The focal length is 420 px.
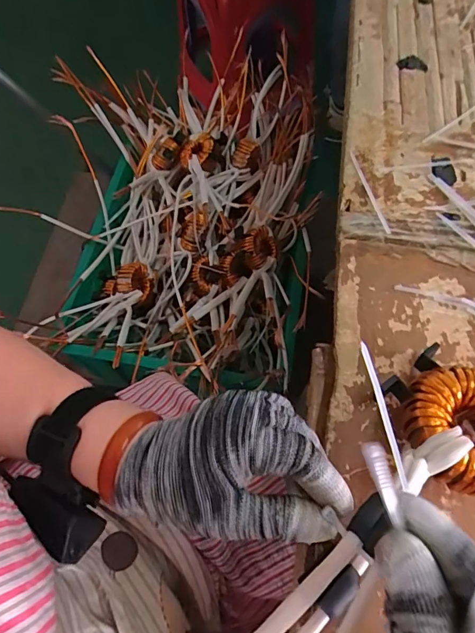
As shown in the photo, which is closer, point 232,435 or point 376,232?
point 232,435

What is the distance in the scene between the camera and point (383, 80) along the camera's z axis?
17.57 inches

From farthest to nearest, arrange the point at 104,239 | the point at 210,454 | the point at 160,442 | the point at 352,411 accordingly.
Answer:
the point at 104,239, the point at 352,411, the point at 160,442, the point at 210,454

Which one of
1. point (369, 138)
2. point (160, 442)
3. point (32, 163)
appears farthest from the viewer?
point (32, 163)

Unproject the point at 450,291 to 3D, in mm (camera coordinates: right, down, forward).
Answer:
(182, -21, 353)

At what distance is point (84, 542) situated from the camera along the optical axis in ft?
0.908

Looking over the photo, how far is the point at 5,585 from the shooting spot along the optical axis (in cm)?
18.7

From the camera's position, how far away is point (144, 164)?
853mm

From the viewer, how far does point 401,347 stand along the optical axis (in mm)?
336

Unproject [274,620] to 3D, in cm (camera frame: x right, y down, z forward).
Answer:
(1.9, 15.3, 21.5)

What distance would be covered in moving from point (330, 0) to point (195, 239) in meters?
0.768

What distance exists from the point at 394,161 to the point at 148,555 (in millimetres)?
434

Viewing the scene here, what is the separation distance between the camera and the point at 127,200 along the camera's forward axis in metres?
0.798

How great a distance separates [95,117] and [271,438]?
2.695 ft

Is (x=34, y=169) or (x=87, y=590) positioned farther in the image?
(x=34, y=169)

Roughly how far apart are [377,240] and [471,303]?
0.094 meters

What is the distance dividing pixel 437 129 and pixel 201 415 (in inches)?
14.81

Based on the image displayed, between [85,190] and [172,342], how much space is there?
2.145 ft

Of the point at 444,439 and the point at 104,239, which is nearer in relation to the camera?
the point at 444,439

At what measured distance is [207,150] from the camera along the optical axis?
2.532 ft

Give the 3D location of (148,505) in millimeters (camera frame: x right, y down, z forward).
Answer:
(-52, 109, 246)

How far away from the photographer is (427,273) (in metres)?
0.359

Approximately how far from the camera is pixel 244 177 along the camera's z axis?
31.67 inches
